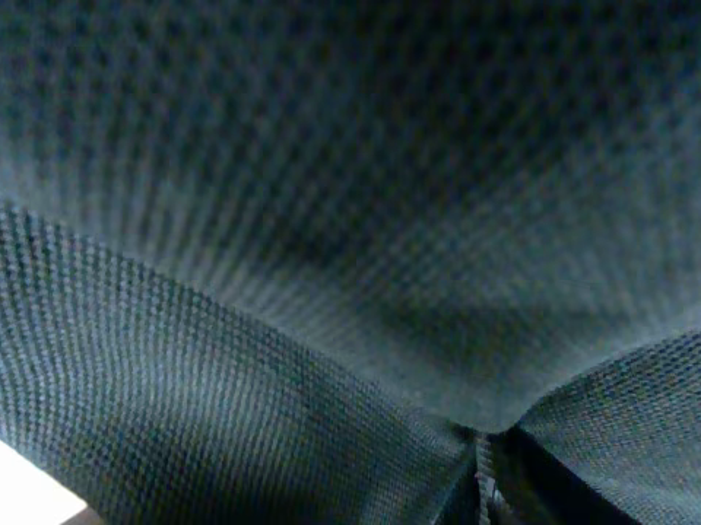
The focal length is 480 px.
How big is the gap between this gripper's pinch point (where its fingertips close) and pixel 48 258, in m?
0.062

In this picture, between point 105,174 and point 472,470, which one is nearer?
point 105,174

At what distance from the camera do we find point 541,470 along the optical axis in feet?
0.220

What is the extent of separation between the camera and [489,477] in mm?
81

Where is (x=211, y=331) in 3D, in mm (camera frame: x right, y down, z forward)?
(-22, 11, 76)

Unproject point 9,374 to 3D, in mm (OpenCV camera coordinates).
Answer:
(-50, 17, 70)

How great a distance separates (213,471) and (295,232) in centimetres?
4.4

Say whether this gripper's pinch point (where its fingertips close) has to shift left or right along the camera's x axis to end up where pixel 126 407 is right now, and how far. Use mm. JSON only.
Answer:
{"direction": "left", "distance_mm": 36}

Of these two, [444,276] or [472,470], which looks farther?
[472,470]

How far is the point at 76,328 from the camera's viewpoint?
71 millimetres

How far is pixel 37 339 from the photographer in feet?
0.230

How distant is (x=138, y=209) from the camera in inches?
2.41

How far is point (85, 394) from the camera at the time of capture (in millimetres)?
73

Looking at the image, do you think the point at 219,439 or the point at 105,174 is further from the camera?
the point at 219,439

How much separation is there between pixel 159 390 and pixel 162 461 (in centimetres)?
1.1

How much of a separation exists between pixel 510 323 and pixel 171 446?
0.058 meters

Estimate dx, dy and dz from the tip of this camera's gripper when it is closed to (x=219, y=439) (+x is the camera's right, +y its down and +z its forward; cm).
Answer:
(-2.3, -0.4, -1.5)

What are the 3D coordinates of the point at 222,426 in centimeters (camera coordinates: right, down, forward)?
(-2.2, 2.8, 8.0)

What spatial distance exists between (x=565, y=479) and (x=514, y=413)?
23 millimetres

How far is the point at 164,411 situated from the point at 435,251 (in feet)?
0.165

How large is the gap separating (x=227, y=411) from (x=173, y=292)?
2.3cm

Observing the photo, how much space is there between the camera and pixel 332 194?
0.061 m

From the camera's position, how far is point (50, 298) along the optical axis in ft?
0.225

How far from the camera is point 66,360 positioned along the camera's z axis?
7.2 cm
